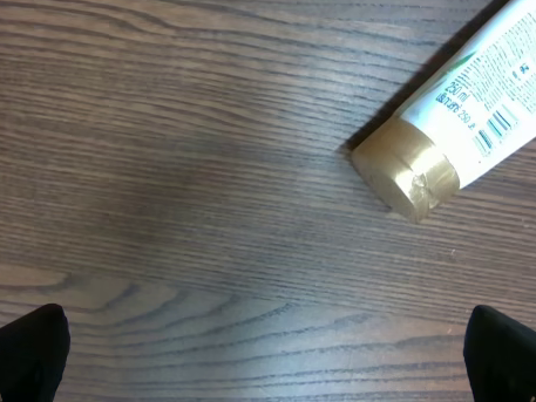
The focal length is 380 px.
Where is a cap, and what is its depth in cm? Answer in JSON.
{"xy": [401, 163], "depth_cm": 17.2}
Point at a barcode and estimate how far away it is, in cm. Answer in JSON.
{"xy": [489, 137], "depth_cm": 16.9}
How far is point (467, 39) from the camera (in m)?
0.20
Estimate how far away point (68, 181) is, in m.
0.22
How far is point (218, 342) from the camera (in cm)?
23.7
